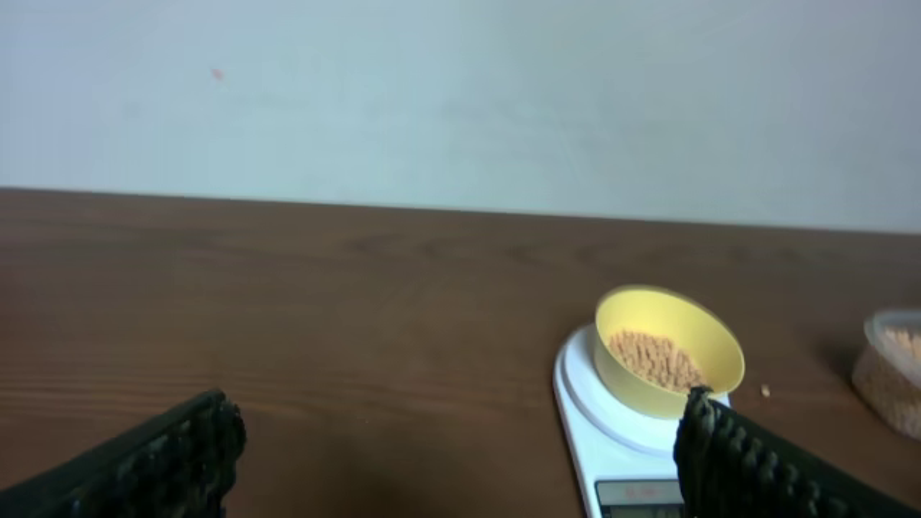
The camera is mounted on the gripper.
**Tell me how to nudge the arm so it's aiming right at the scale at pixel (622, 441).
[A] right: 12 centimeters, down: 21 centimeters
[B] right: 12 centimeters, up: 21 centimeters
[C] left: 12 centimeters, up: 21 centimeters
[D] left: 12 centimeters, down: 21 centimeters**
[A] right: 12 centimeters, down: 21 centimeters

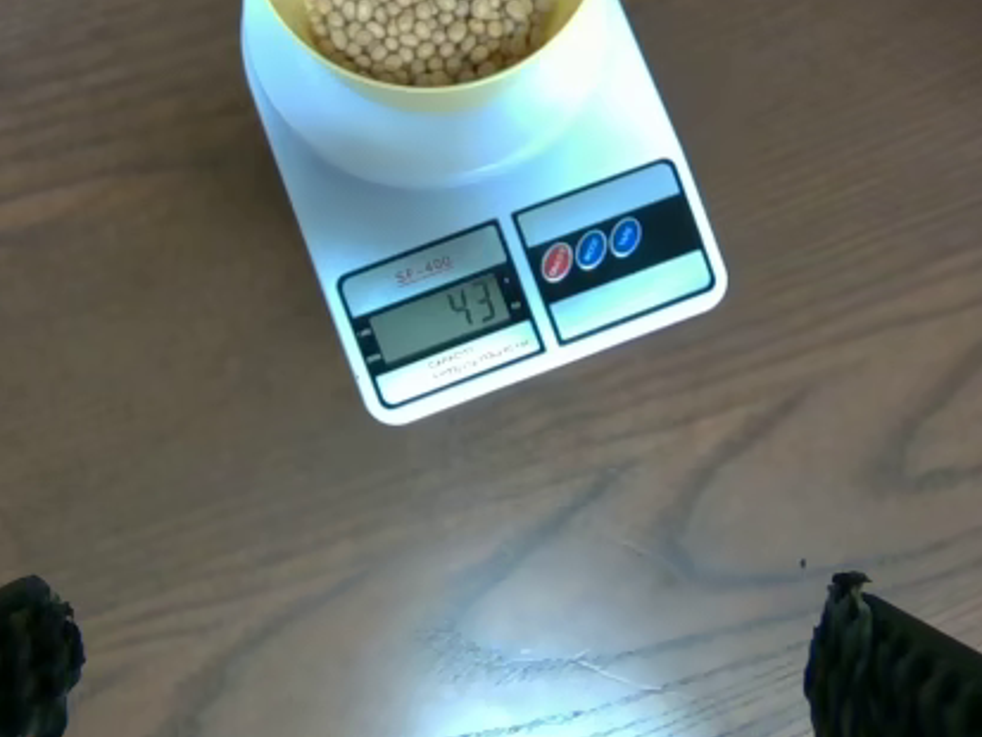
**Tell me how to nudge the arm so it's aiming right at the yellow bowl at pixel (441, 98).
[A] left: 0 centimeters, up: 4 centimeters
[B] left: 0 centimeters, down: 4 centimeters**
[A] left: 0 centimeters, up: 4 centimeters

